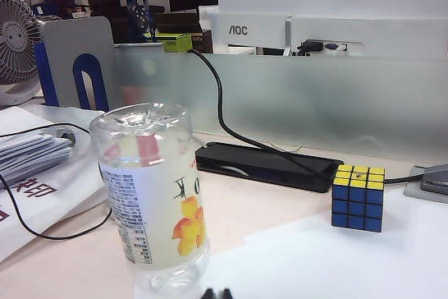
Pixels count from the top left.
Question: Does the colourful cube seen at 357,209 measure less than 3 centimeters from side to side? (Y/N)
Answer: N

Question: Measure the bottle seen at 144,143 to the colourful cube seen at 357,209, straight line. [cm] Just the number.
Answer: 29

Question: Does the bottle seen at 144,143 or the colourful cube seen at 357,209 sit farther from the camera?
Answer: colourful cube

